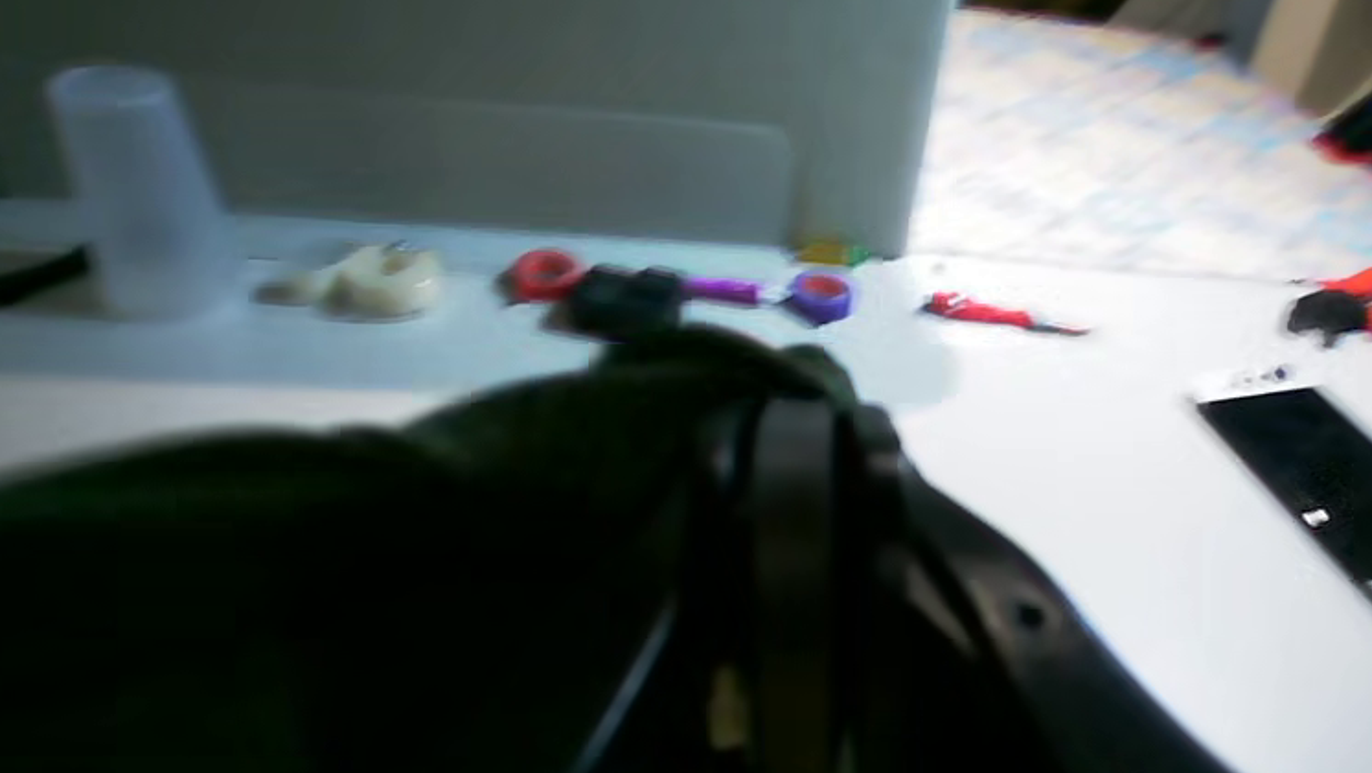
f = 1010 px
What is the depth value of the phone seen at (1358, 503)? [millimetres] Close to 627 mm.
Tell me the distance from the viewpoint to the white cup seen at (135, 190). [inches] 22.7 in, roughly.
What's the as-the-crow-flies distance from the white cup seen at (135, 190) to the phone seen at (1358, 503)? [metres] Around 0.752 m.
